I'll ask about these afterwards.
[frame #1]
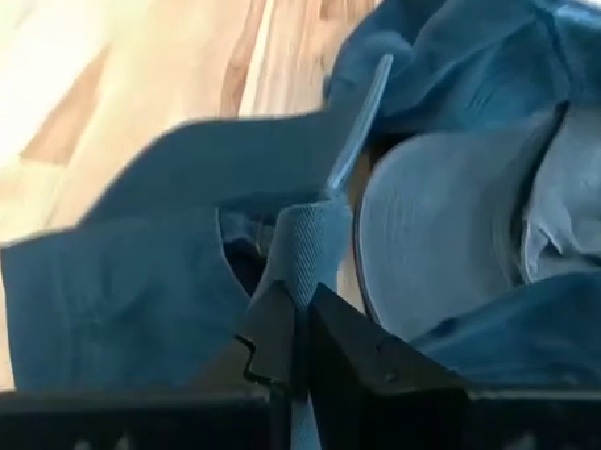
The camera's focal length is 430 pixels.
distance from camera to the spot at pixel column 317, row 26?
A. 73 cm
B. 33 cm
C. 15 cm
B
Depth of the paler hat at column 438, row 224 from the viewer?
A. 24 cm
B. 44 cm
A
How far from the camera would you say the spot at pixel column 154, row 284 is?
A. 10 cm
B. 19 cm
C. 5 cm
B
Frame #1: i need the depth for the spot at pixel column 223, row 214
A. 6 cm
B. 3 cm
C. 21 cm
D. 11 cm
C
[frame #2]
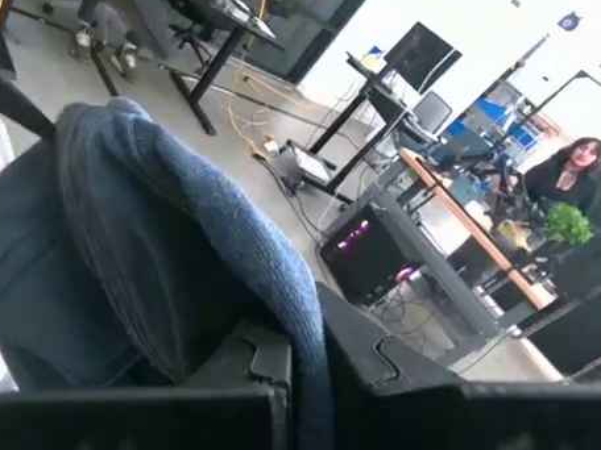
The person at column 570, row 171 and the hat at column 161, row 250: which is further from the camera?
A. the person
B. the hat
A
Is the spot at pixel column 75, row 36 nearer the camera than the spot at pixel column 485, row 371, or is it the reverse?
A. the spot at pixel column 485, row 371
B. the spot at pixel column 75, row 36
B
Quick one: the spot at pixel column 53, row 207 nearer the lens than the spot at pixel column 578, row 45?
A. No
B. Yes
B
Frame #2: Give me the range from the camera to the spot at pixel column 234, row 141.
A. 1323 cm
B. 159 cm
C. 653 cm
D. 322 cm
D
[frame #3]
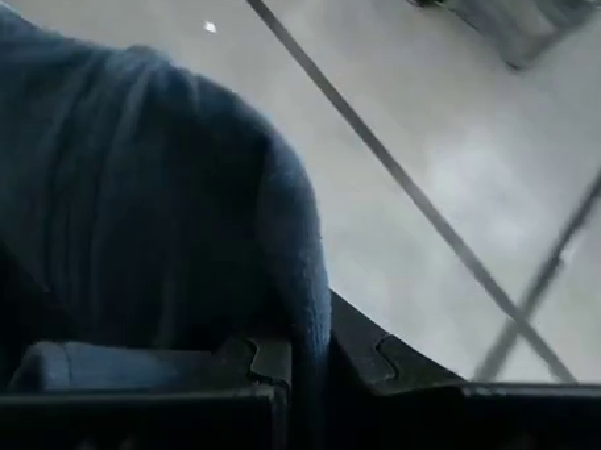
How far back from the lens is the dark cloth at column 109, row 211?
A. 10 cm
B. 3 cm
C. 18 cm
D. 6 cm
A
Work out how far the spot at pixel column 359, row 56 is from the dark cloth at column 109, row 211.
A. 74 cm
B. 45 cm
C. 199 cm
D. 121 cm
C
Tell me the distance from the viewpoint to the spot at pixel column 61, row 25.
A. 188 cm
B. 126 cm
B
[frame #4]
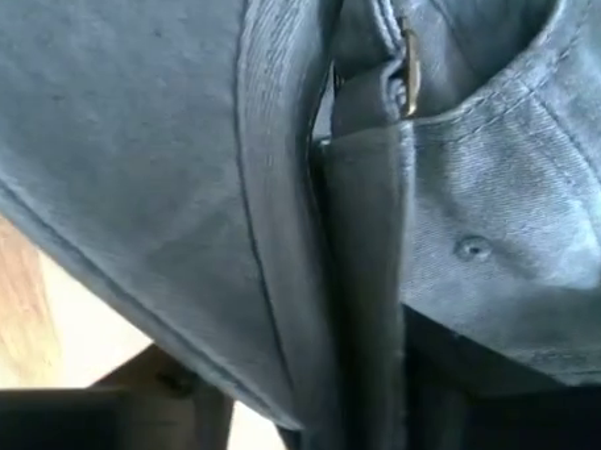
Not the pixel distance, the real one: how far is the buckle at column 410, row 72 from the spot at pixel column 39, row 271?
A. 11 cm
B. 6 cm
A
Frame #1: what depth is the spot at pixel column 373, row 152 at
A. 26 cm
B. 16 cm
A
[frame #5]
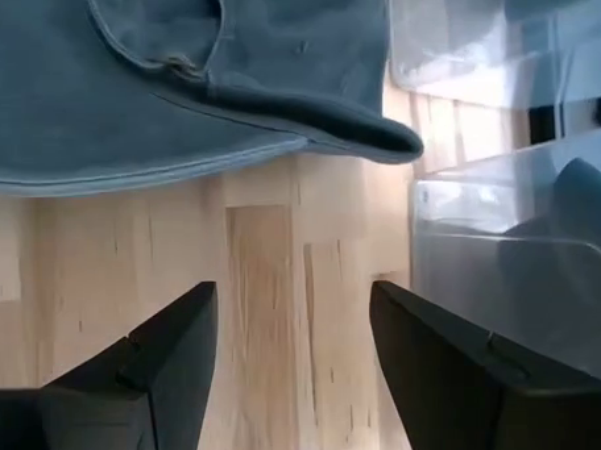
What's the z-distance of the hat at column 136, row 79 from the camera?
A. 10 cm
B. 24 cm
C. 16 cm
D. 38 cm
C
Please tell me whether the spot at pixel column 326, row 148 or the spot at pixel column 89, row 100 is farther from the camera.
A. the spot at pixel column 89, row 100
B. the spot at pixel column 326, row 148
B
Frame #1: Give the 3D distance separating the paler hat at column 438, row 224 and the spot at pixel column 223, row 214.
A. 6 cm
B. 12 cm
B
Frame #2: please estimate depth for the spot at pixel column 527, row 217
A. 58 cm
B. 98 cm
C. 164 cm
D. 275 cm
D
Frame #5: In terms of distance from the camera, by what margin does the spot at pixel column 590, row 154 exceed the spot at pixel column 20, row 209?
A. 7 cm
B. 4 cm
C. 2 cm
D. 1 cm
B
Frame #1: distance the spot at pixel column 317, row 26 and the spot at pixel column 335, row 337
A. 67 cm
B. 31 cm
B
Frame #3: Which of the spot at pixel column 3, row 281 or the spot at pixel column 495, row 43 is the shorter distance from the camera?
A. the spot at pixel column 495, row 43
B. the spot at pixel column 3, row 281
B
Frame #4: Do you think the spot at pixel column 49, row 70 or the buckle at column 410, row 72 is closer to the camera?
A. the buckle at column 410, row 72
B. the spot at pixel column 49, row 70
B
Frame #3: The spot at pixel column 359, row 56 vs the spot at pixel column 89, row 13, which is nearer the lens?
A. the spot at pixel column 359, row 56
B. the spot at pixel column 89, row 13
B
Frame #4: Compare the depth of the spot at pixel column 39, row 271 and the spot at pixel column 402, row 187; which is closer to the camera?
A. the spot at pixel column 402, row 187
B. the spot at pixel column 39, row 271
A
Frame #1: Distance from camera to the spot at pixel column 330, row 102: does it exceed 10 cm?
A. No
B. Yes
B
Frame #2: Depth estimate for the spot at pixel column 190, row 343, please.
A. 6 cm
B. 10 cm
B
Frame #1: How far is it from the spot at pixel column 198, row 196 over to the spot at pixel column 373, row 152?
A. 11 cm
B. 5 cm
A
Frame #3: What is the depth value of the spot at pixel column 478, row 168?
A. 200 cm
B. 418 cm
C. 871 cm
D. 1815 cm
A
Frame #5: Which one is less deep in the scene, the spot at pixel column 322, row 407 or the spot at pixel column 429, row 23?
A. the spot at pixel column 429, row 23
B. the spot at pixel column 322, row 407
B
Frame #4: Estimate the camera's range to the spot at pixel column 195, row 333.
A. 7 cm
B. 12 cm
A
